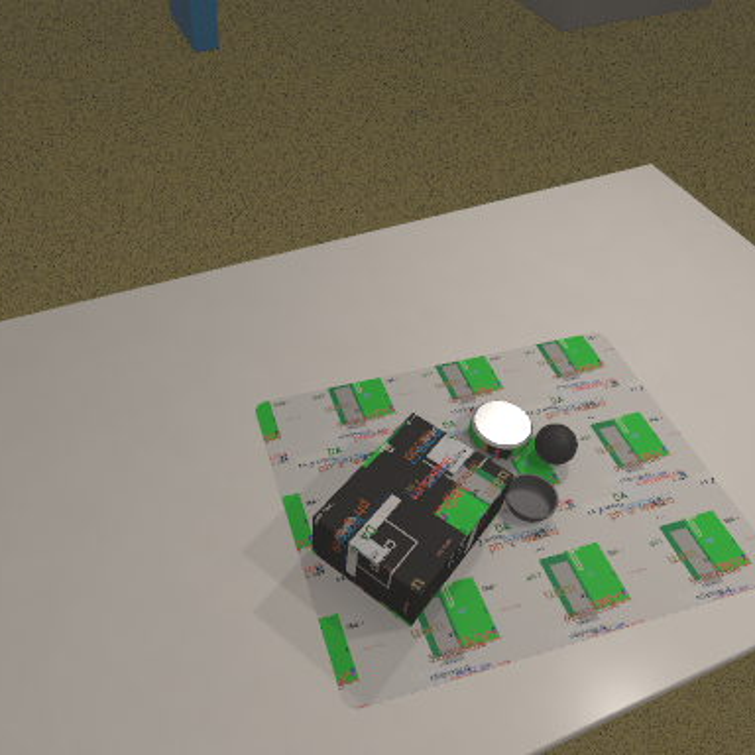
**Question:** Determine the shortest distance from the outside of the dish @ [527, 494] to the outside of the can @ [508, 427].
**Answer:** 3.6 cm.

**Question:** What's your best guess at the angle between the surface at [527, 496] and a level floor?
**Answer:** 2°.

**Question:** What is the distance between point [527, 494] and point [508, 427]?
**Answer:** 9.6 cm.

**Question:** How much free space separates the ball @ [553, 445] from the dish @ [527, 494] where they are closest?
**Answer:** 3.0 cm.

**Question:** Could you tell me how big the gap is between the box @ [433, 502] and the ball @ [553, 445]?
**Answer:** 9.6 cm.

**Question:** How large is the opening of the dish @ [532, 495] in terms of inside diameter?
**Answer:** 6.4 cm.

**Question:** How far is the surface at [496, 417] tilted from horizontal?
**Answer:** 0°.

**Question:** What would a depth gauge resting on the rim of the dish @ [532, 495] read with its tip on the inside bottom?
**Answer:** 1.8 cm.

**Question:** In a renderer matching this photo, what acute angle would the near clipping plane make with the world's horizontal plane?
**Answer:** 42°.

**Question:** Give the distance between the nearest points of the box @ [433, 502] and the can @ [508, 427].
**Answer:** 6.2 cm.

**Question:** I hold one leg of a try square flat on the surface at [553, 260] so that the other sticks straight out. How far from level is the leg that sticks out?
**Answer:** 90°.

